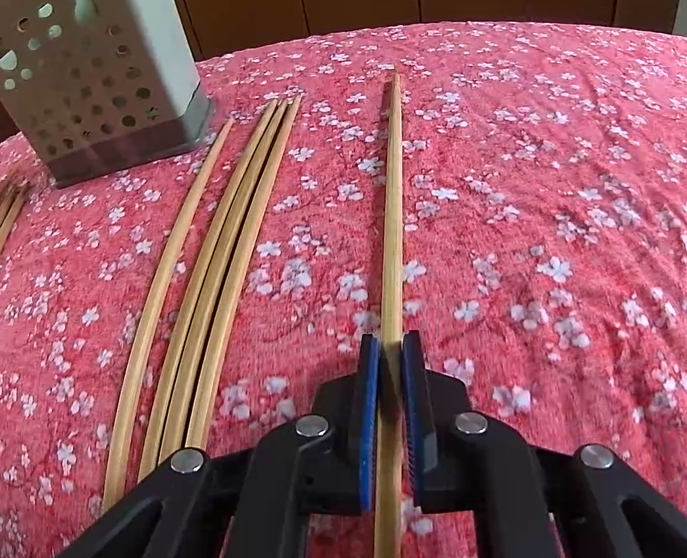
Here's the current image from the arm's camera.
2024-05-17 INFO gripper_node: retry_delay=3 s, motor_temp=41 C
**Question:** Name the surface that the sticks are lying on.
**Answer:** A red floral tablecloth

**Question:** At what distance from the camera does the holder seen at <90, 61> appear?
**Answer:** 167 mm.

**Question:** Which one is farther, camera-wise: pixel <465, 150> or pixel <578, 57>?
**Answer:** Pixel <578, 57>.

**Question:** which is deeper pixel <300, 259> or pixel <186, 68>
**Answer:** Pixel <186, 68>.

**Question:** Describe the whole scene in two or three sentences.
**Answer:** Several thin wooden sticks that look like chopsticks lie on a red cloth patterned with small white flowers. A black gripper reaches in from the bottom with one stick between its fingers, while the others lie to the left. A grey container with round holes stands at the upper left, and brown panels are visible in the background.

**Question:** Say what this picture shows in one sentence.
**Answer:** A black two-fingered gripper is positioned around a thin wooden stick on a red floral cloth, with more sticks and a perforated container to the left.

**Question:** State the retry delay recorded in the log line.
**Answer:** The retry delay is 3 s.

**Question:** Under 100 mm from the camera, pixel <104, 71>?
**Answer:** No.

